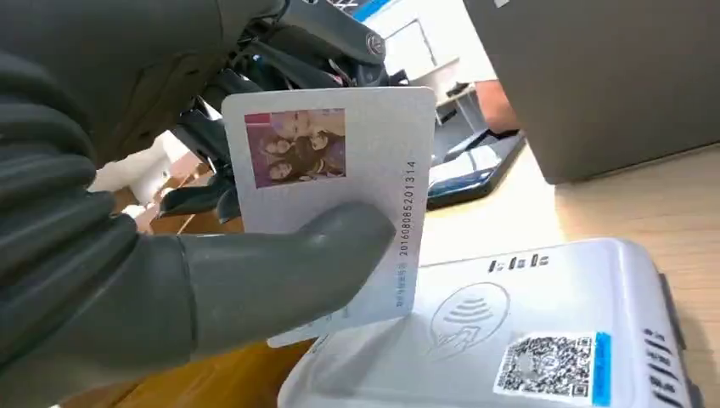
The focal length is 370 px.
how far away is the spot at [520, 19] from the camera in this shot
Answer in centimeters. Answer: ~19.2 centimeters.
